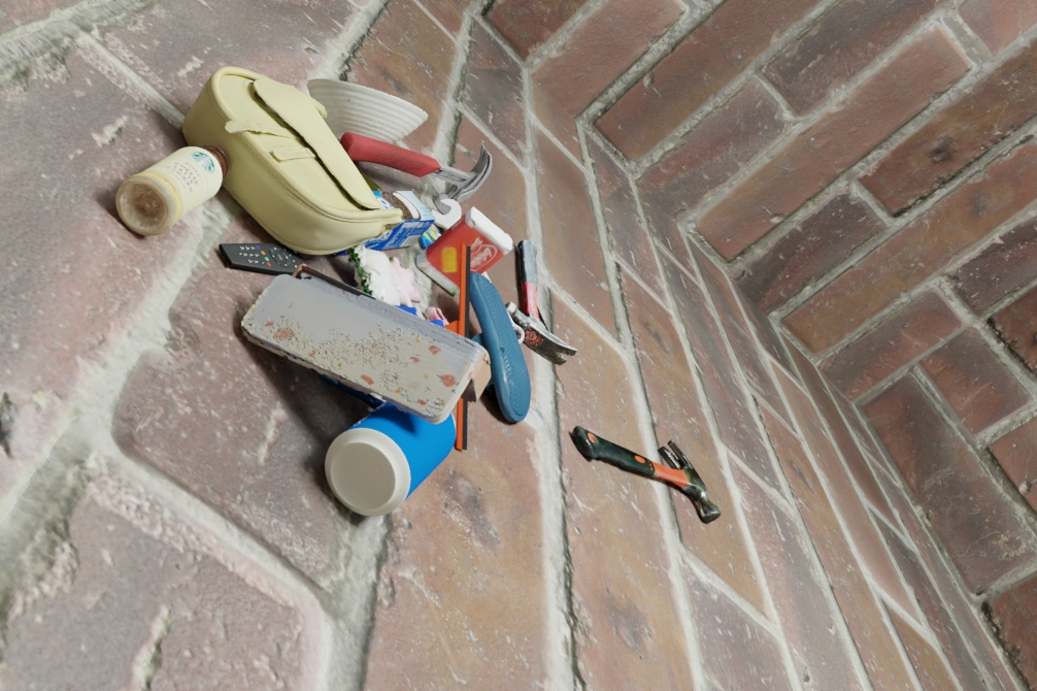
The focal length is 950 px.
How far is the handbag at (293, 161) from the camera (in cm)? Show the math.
Opposite edges: (218, 68), (363, 243)
True size ≈ 25.0 cm
Apparent size = √((363 - 218)² + (243 - 68)²) = 227 px
Distance from the camera = focal length × true size / apparent size = 950 × 25.0 / 227 = 104.6 cm
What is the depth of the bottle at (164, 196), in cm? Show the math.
Opposite edges: (120, 219), (225, 159)
True size ≈ 11.6 cm
Apparent size = √((225 - 120)² + (219 - 159)²) = 121 px
Distance from the camera = focal length × true size / apparent size = 950 × 11.6 / 121 = 91.1 cm
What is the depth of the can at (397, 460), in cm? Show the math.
Opposite edges: (449, 413), (353, 512)
True size ≈ 12.5 cm
Apparent size = √((449 - 353)² + (512 - 413)²) = 138 px
Distance from the camera = focal length × true size / apparent size = 950 × 12.5 / 138 = 86.1 cm
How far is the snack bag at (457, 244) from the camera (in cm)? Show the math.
Opposite edges: (433, 281), (496, 225)
True size ≈ 11.5 cm
Apparent size = √((496 - 433)² + (281 - 225)²) = 84 px
Distance from the camera = focal length × true size / apparent size = 950 × 11.5 / 84 = 130.1 cm
